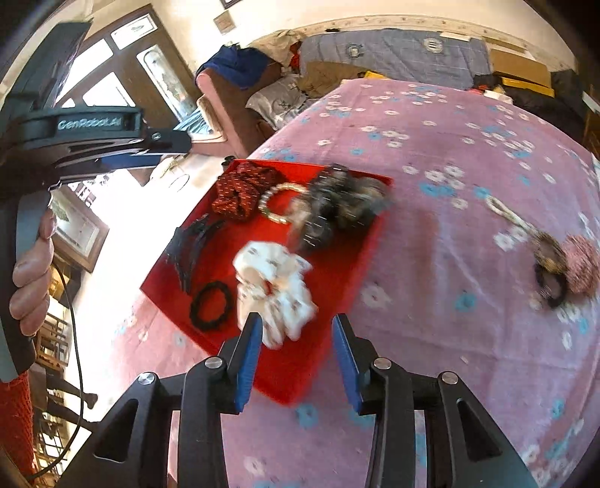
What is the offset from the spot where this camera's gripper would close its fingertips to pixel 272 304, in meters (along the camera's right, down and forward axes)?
(-0.021, 0.001, 0.057)

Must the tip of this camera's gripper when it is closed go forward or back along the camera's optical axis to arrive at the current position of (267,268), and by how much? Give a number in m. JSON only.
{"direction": "forward", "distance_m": 0.066}

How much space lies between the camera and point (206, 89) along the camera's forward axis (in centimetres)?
126.4

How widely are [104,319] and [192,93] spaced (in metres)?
3.265

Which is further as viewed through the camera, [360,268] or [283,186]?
[283,186]

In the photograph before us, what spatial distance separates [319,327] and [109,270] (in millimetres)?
2656

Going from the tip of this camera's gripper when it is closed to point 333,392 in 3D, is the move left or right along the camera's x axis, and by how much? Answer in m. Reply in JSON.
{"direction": "right", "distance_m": 0.030}

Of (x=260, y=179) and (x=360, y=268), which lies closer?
(x=360, y=268)

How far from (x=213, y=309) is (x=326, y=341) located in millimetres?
134

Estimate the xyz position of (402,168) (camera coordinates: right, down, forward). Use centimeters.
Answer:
(14.1, -12.0, 26.7)

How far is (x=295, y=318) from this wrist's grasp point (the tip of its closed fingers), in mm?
48

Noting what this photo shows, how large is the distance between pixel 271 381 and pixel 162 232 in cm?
203.8

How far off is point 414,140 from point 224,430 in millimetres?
447

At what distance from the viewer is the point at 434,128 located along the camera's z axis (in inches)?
11.67

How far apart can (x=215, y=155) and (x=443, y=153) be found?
2364 millimetres

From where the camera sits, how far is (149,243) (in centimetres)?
181.1

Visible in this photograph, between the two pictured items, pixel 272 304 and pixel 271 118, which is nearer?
pixel 272 304

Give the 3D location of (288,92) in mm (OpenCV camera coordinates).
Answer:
(-56, -1211, 1354)

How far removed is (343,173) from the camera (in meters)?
0.221

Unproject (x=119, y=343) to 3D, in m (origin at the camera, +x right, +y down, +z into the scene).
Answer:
(-0.265, 0.127, 0.252)

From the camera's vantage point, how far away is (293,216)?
23.2cm

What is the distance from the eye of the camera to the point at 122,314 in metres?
0.279

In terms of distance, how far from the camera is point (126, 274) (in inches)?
67.00

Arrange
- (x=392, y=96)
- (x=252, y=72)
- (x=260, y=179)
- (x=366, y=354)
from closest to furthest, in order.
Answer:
1. (x=366, y=354)
2. (x=260, y=179)
3. (x=392, y=96)
4. (x=252, y=72)

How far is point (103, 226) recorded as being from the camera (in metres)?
2.301

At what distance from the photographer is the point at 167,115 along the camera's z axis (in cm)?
249.3

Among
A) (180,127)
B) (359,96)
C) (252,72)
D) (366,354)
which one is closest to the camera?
(366,354)
